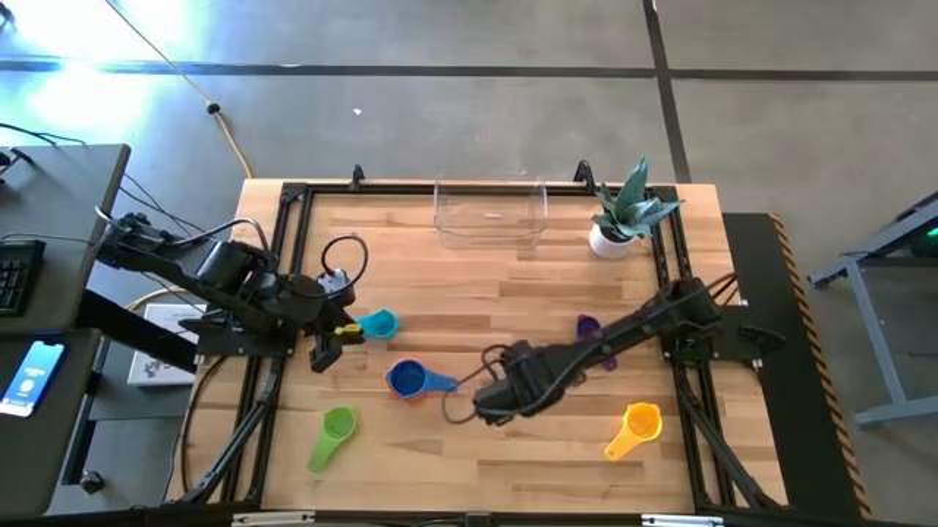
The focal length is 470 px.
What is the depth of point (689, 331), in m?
0.655
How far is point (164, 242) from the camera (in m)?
0.656
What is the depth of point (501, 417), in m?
0.709
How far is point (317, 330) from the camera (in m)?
0.725
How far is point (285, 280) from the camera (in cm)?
60.4
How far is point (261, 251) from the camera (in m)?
0.653
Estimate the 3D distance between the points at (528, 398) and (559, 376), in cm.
7.1
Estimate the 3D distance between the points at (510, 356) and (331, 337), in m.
0.307
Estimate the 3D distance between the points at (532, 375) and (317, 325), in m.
0.335
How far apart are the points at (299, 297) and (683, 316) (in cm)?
54.6
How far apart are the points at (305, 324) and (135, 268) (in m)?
0.303
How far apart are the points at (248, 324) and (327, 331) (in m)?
0.263
